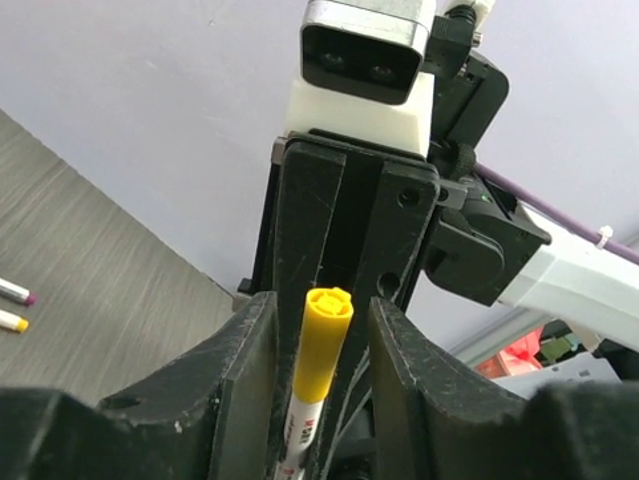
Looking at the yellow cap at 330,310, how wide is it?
1.1 cm
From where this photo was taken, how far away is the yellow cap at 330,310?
13.0 cm
